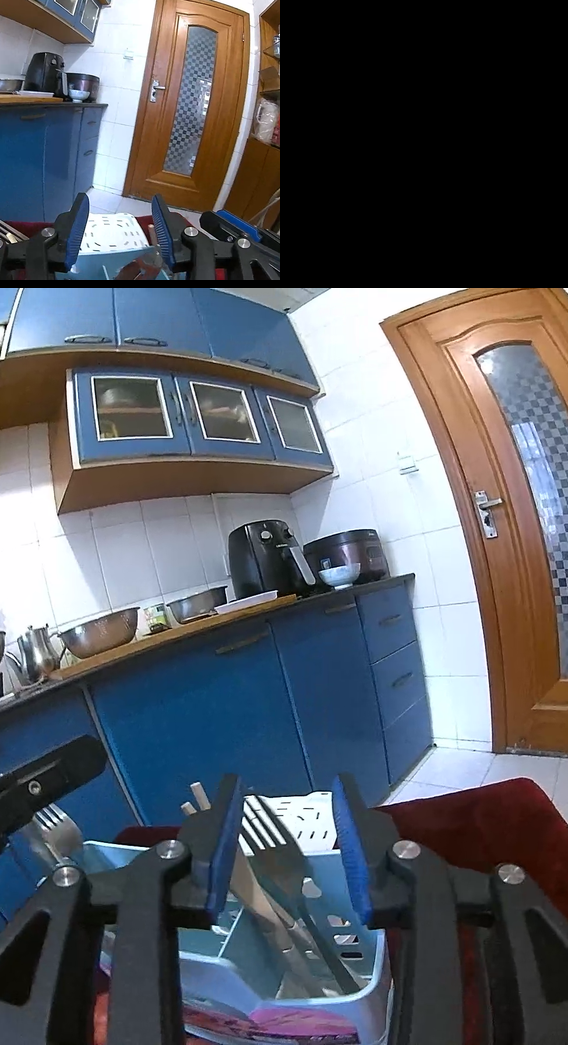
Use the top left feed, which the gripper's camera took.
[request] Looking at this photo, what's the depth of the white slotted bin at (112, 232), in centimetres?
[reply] Roughly 25.3 centimetres
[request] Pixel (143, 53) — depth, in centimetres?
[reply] Roughly 139.6 centimetres
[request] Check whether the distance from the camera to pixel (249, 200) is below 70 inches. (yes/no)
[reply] Yes
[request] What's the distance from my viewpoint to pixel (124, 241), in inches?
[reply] Roughly 9.4 inches
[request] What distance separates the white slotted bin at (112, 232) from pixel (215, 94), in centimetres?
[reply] Roughly 140.5 centimetres
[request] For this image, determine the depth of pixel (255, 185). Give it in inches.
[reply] Roughly 38.5 inches
